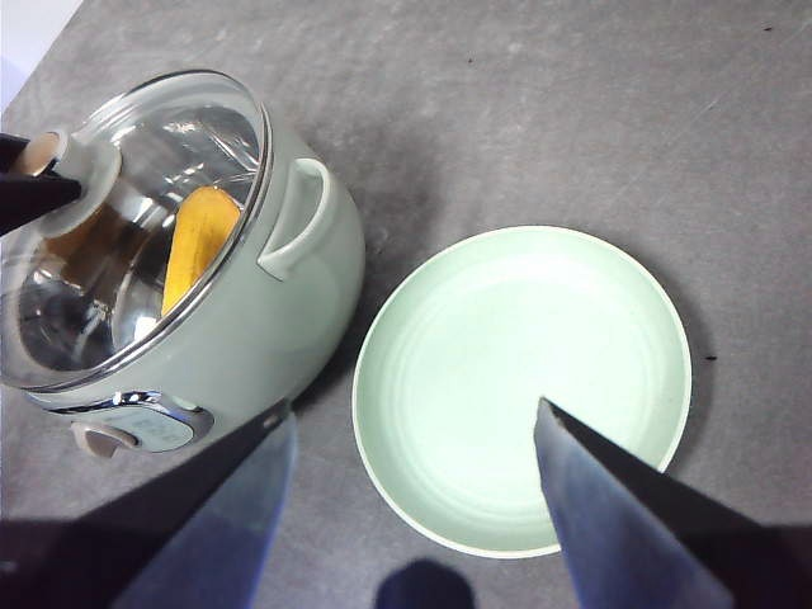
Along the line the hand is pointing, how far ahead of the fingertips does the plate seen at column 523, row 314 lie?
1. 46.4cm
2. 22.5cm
2

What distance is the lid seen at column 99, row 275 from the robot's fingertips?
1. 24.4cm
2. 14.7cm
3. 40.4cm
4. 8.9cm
3

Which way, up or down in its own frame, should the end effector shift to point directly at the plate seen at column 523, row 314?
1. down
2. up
1

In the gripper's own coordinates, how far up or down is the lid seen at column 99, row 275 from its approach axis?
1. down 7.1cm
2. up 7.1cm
1

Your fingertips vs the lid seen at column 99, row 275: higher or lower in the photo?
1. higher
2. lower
2

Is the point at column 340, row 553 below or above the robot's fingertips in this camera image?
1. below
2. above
1

